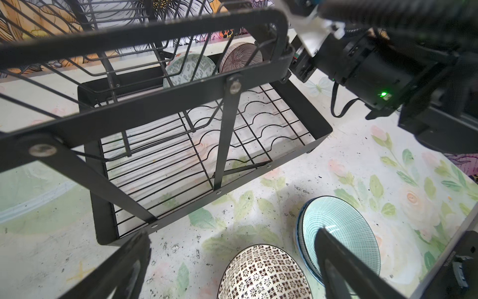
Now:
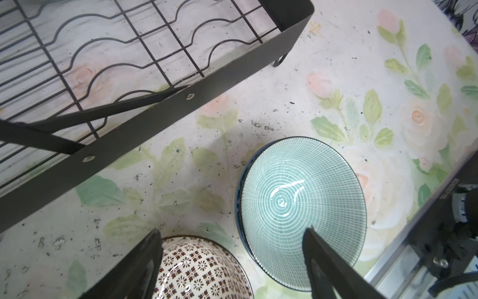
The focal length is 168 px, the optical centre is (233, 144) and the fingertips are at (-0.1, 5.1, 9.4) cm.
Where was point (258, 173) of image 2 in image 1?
[306, 217]
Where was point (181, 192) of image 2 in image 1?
[251, 227]
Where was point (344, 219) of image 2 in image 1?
[365, 256]
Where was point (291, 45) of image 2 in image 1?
[319, 144]
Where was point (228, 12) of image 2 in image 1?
[281, 122]
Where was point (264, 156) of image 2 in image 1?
[311, 205]
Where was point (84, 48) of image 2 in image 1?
[206, 134]
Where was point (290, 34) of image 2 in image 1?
[320, 140]
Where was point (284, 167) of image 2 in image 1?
[321, 217]
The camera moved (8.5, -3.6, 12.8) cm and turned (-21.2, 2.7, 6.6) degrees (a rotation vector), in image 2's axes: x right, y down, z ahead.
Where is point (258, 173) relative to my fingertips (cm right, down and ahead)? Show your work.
Match in image 1: (306, 217)
Lens distortion: small
Corrected for the turn = (306, 217) rotated by (21.2, -2.7, -6.6) degrees = (296, 143)
Parallax in x = 296 - 258 = 38 px
Pixels from centre = 296 - 233 = 63 px
Depth = (focal length * move right - pixels from centre * move ahead) / parallax = (168 * 8.5 - 63 * 12.8) / 38 = (1428 - 806.4) / 38 = 621.6 / 38 = 16.4 cm
Right of the camera ≈ 2.5 cm
Down from the camera ≈ 2.6 cm
Offset = (right, down, depth) - fingertips = (2.5, 2.6, 16.4) - (-0.1, 5.1, 9.4) = (2.6, -2.5, 7.0) cm
Between the fingers? no
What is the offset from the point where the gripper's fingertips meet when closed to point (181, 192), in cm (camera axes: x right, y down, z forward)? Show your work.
Match in image 1: (251, 227)
Lens distortion: small
Corrected for the turn = (251, 227) rotated by (21.2, -2.7, -6.6) degrees = (247, 157)
Parallax in x = 247 - 181 = 66 px
Pixels from centre = 247 - 233 = 14 px
Depth = (focal length * move right - pixels from centre * move ahead) / parallax = (168 * 8.5 - 14 * 12.8) / 66 = (1428 - 179.2) / 66 = 1248.8 / 66 = 18.9 cm
Right of the camera ≈ -5.8 cm
Down from the camera ≈ 5.1 cm
Offset = (right, down, depth) - fingertips = (-5.8, 5.1, 18.9) - (-0.1, 5.1, 9.4) = (-5.7, 0.0, 9.5) cm
Between the fingers? no
